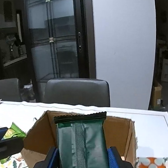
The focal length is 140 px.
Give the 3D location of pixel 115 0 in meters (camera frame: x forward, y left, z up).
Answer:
(1.108, -0.285, 0.817)

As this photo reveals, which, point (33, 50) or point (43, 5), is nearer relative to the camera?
point (43, 5)

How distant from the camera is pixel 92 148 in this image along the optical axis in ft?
0.339

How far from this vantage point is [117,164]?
7.9 centimetres

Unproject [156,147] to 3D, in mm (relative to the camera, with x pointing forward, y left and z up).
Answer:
(384, -253, -205)

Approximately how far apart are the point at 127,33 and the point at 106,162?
1.297 metres

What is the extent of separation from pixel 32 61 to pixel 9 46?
5.183 ft

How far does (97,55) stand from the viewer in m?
1.351

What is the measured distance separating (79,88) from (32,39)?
3.835ft

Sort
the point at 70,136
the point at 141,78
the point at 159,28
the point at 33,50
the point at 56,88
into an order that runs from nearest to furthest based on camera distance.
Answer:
the point at 70,136, the point at 56,88, the point at 141,78, the point at 33,50, the point at 159,28

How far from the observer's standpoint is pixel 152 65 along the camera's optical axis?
48.90 inches

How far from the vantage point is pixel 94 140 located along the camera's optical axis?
109mm

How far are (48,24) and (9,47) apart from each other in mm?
1794

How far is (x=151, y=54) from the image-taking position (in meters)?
1.208

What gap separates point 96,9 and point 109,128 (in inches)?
47.16

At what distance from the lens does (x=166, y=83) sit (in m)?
3.013

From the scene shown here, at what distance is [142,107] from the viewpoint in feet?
4.651

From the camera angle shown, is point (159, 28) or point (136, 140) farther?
point (159, 28)

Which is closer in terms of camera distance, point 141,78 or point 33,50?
point 141,78

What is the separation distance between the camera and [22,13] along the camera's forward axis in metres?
1.439

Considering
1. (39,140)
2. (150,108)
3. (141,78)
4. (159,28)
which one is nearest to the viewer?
(39,140)

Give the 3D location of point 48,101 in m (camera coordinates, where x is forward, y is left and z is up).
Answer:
(0.765, 0.203, -0.099)

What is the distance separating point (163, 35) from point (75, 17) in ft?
9.780
